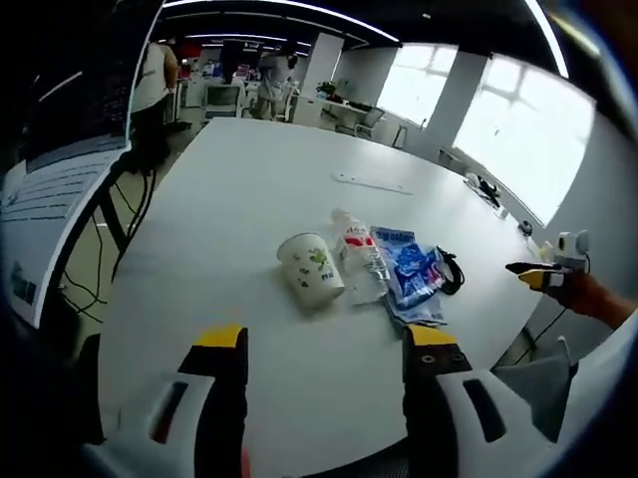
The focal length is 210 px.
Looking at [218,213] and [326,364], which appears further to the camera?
[218,213]

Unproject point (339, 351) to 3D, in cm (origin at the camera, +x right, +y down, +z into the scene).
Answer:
(1.7, 13.9, 22.9)

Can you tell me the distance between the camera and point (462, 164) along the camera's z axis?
210.6 centimetres

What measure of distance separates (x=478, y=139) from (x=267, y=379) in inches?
123.62

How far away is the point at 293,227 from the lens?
1.213 feet

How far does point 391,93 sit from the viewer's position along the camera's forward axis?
345.4 centimetres

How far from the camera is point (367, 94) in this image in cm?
409.3

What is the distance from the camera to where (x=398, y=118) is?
10.741ft

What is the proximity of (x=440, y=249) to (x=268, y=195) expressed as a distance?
40.1 centimetres

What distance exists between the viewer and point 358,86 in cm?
430.5

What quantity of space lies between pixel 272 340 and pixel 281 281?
8.7 centimetres

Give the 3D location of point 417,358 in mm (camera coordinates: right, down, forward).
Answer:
(39, 51, 72)

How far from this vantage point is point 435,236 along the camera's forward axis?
0.51m

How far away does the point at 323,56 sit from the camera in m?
3.97

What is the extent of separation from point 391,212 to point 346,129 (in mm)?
3123

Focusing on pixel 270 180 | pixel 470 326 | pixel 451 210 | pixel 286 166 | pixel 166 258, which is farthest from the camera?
pixel 451 210

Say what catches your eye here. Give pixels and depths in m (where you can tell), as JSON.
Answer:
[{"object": "white table", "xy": [249, 200], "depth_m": 0.393}, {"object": "coiled black cable", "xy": [451, 269]}, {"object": "open laptop", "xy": [69, 149]}, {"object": "white paper cup", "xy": [311, 267], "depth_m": 0.253}, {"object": "thin white strip", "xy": [371, 183], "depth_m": 0.624}, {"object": "clear plastic bottle", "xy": [357, 259]}]

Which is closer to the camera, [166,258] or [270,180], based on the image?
[166,258]
